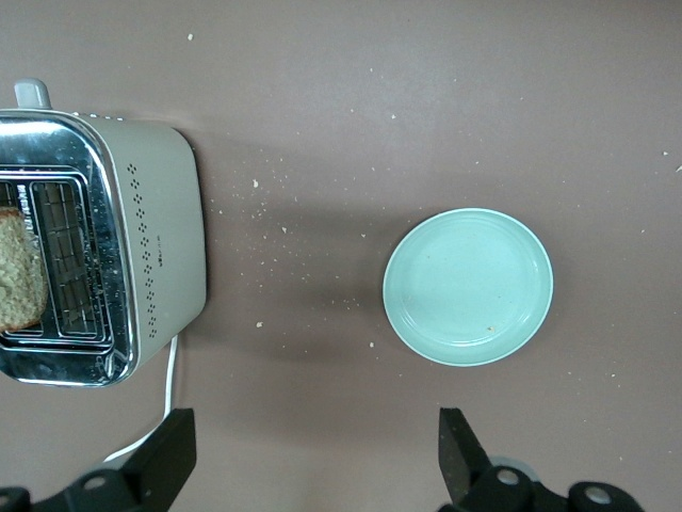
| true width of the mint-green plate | 0.199m. |
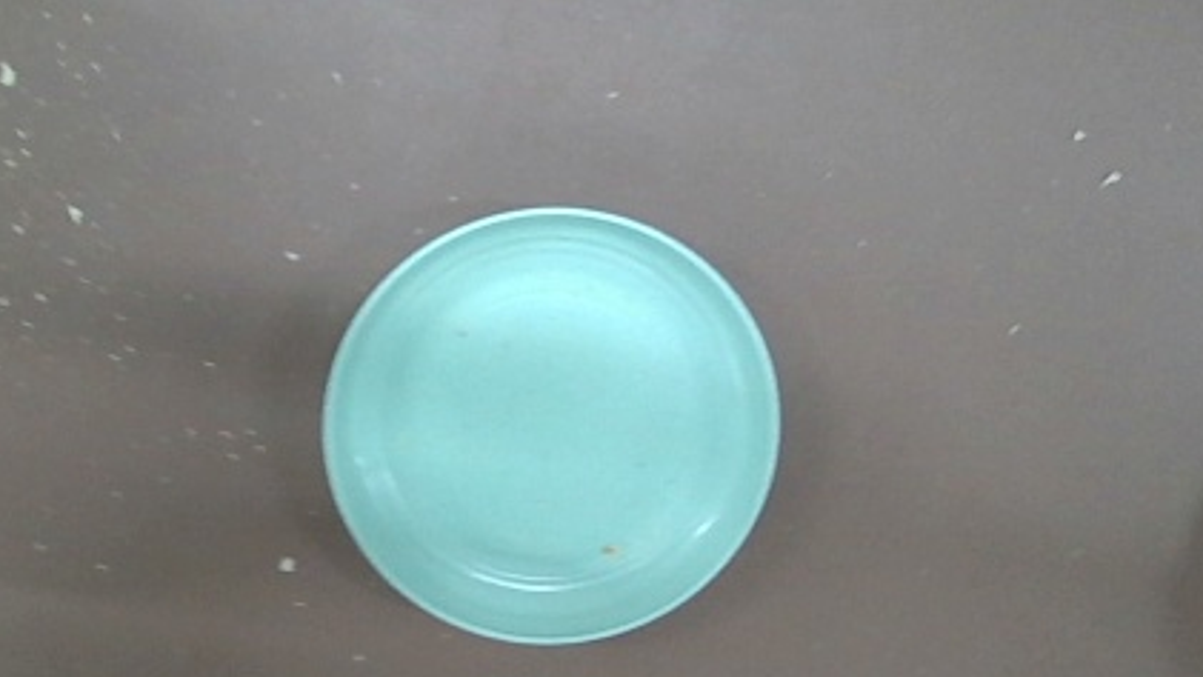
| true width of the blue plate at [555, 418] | 0.201m. |
